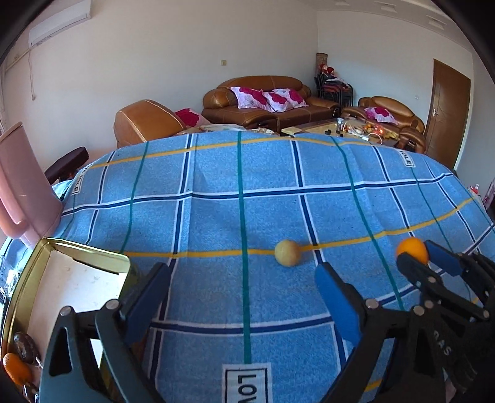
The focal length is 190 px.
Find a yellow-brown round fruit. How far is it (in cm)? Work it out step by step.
Pixel: (287, 251)
Edges: (274, 253), (301, 253)
Span in the image = 301 − 274 = 27 px
True span ≈ 2.5 cm
Depth = focal length × true span / span in the image = 190 × 2.5 / 27 = 17.6 cm
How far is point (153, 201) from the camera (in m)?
0.229
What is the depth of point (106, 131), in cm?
165.4
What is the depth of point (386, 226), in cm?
19.3
